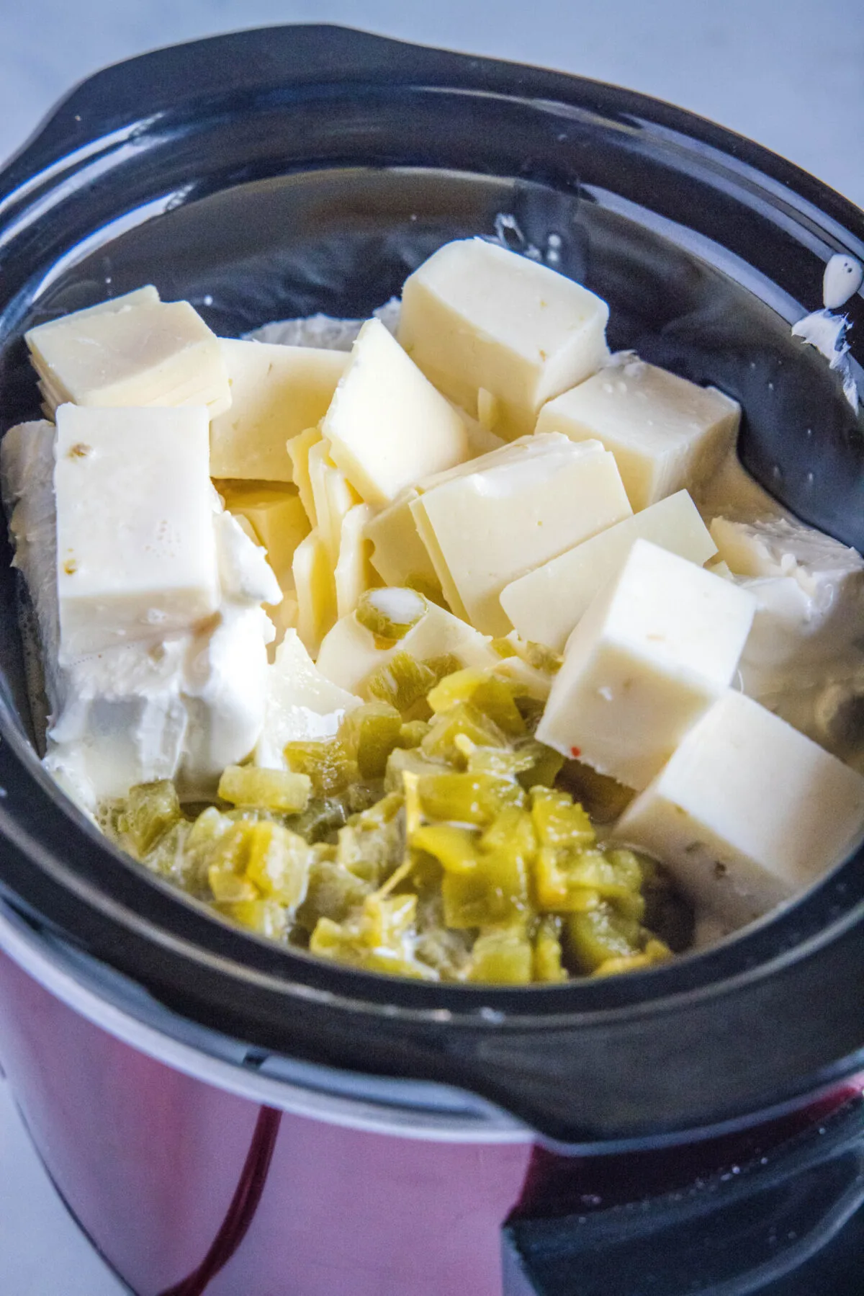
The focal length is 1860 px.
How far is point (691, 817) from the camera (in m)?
0.315
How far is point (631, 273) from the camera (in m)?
0.419
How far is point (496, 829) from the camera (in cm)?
31.1
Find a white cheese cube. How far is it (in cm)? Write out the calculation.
Location: (132, 524)
Edge pixels: (127, 640), (137, 410)
Apparent span = √((137 - 127)² + (640 - 410)²) = 230 px
Real span ≈ 4.2 cm
Distance from the camera = focal length × real span / apparent span = 1860 × 4.2 / 230 = 34.0 cm
